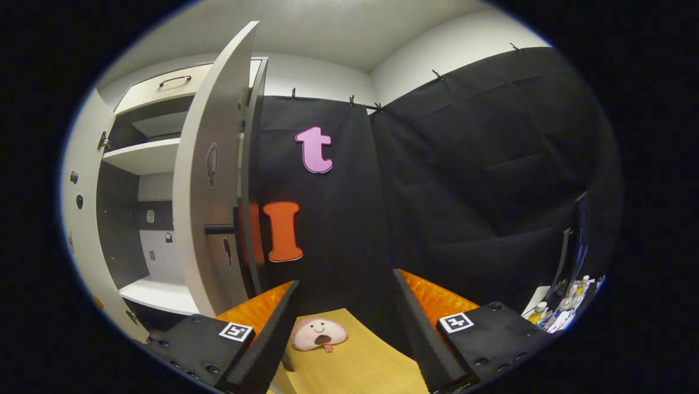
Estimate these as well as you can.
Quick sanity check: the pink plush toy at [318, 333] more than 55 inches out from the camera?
no
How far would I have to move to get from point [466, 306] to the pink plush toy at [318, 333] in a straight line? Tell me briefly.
31.5 inches or so.
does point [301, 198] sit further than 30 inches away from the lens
yes
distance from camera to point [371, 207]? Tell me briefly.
The depth is 42.2 inches.
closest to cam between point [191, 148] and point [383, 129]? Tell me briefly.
Point [191, 148], it seems.
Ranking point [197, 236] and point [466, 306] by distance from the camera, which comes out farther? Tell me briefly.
Probably point [197, 236].
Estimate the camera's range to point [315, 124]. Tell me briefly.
Roughly 40.0 inches from the viewpoint.
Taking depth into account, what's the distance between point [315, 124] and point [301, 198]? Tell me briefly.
Roughly 19.4 inches in a straight line.
